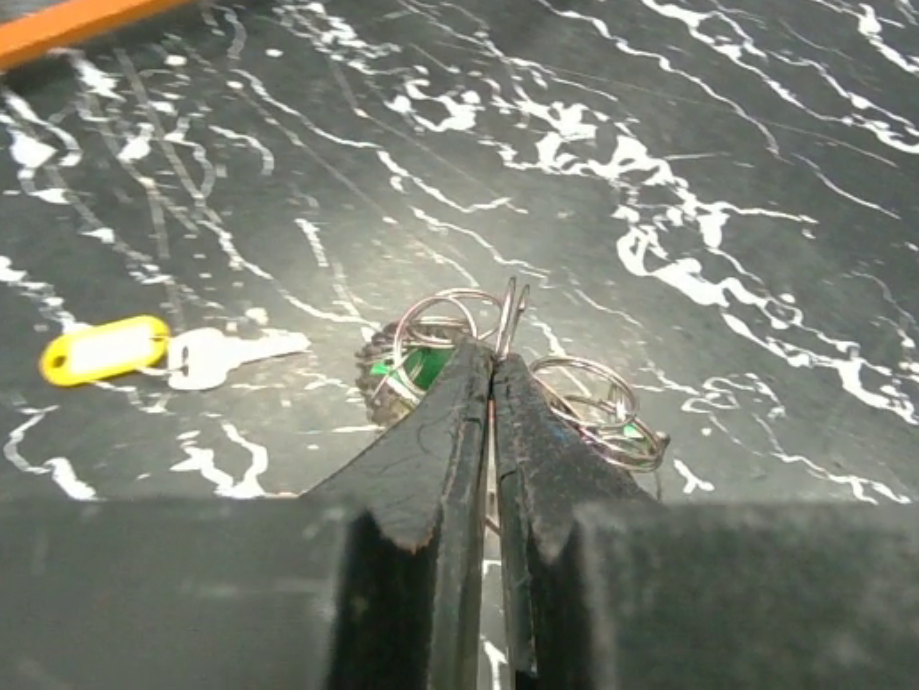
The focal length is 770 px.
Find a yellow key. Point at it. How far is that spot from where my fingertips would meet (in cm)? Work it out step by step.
Where the fingertips would meet: at (489, 362), depth ≈ 14.9 cm
Yellow key: at (93, 353), depth ≈ 30.5 cm
Ahead = object depth − fingertip depth = 30.5 − 14.9 = 15.6 cm
Right of the fingertips ≈ -16.0 cm
Down from the fingertips ≈ 1.5 cm
Straight-line distance = √(ahead² + right² + down²) = √(15.6² + (-16.0)² + 1.5²) = 22.4 cm
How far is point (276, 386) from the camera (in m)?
0.303
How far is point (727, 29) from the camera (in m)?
0.403
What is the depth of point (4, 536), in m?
0.032
